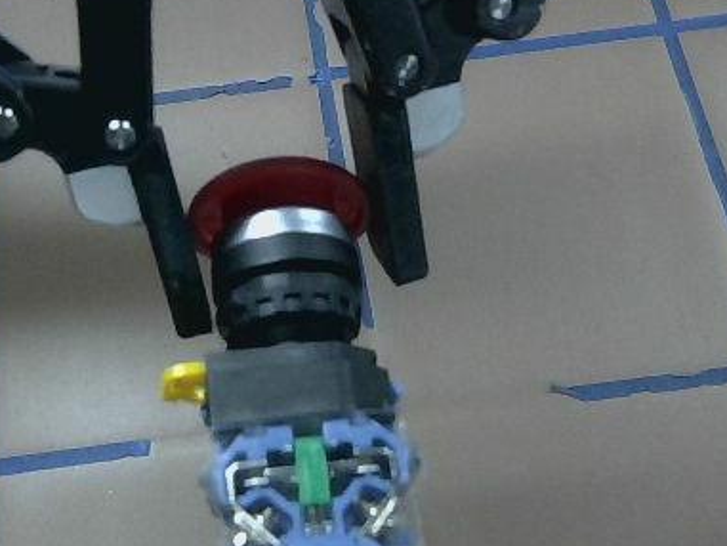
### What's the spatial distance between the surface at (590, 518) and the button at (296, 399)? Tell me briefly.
Approximately 0.382 m.

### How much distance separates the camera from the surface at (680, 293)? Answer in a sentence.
The depth is 0.534 m.

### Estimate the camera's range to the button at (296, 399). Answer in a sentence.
That's 0.142 m.

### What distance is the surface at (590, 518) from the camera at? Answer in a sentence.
It's about 0.483 m away.

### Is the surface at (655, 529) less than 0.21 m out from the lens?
no

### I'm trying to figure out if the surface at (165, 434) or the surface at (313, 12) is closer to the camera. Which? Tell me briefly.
Closer: the surface at (165, 434)

